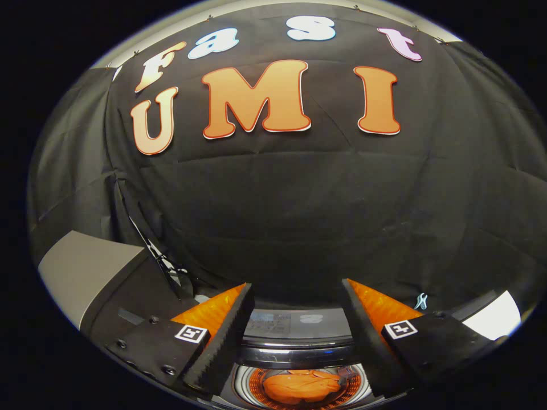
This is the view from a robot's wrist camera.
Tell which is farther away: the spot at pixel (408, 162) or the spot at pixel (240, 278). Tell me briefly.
the spot at pixel (240, 278)
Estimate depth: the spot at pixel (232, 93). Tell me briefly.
Roughly 521 millimeters.
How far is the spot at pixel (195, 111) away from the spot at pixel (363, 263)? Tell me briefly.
~1016 millimeters
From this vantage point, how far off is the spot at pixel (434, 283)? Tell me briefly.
Roughly 670 millimeters.
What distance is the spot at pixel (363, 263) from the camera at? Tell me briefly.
Around 715 millimeters.
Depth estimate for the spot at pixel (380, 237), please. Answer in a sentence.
It's roughly 647 millimeters from the lens.
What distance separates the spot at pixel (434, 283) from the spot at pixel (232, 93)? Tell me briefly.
About 1503 millimeters, straight-line.
